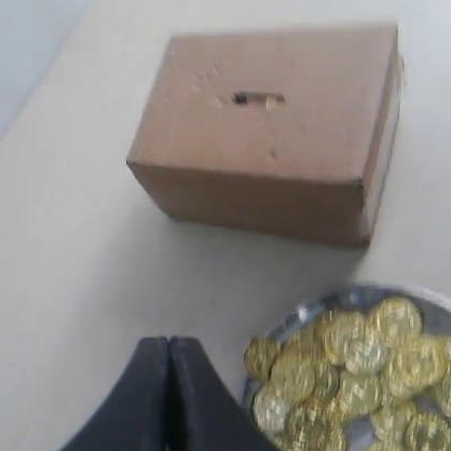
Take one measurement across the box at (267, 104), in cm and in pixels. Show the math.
Physical span ≈ 16.9 cm
Opposite edges: (247, 229), (280, 31)
Span in the image = √((280 − 247)² + (229 − 31)²) = 201 px
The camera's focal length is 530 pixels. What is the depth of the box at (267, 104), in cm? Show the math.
Distance = focal length × physical span ÷ span in the image = 530 × 16.9 ÷ 201 = 44.6 cm
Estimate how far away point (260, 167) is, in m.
0.40
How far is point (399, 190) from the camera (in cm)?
45.9
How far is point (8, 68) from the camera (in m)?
0.67
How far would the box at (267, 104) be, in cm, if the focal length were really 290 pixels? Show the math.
Distance = focal length × physical span ÷ span in the image = 290 × 16.9 ÷ 201 = 24.4 cm
